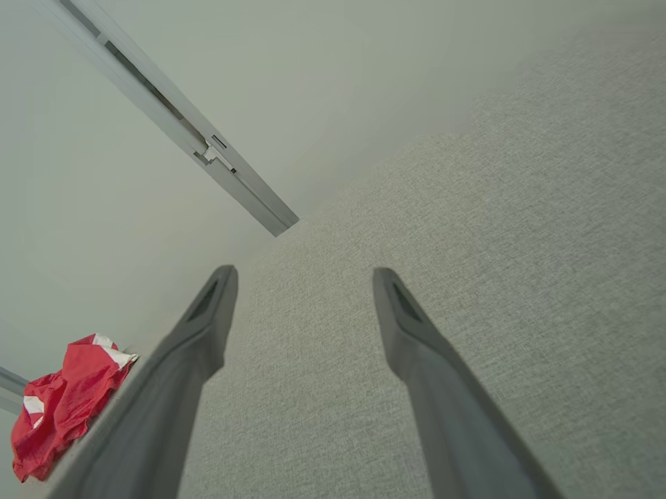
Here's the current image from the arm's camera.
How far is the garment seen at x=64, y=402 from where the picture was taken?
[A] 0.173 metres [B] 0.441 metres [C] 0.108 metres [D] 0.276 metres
B

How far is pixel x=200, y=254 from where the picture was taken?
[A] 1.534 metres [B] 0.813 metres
B

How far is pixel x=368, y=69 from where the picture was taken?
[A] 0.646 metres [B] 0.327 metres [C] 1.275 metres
A

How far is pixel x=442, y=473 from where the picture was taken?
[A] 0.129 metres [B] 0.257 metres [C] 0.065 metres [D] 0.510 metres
C

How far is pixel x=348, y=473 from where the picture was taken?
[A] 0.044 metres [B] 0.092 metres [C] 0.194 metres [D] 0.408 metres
C

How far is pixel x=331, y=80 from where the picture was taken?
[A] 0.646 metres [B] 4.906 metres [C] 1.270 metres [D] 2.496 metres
A

